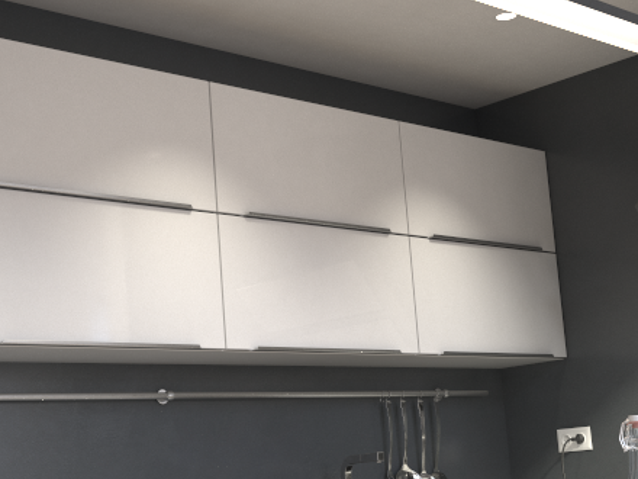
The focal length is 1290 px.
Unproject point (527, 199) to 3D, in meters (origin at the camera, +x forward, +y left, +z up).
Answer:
(4.79, -0.77, 0.15)

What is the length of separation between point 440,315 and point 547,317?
61 cm

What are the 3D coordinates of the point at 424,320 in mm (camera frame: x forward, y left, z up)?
(4262, -349, -268)

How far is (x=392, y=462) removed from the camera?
4.49m

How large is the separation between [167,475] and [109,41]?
1.33 metres

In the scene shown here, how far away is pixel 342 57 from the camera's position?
14.6ft

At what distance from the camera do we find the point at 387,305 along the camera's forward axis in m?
4.15

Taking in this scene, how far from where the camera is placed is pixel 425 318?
4.27 meters

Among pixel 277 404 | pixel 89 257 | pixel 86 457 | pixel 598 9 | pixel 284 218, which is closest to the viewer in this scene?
pixel 598 9

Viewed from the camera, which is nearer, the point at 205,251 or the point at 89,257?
the point at 89,257

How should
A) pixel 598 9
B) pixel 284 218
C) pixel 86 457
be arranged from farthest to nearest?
1. pixel 284 218
2. pixel 86 457
3. pixel 598 9

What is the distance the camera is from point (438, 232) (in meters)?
4.40

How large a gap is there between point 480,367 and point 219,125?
166 centimetres

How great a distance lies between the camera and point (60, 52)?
3448 mm

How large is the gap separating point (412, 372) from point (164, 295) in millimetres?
1393

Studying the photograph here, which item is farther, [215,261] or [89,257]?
[215,261]

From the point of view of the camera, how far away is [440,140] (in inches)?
177

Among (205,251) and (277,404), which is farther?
(277,404)

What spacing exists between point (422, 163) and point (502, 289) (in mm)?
560

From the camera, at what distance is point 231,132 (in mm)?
3820

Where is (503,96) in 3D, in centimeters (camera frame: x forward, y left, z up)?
(506, -73, 56)

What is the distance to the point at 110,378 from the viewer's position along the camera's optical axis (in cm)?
374

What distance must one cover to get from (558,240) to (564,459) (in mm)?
819
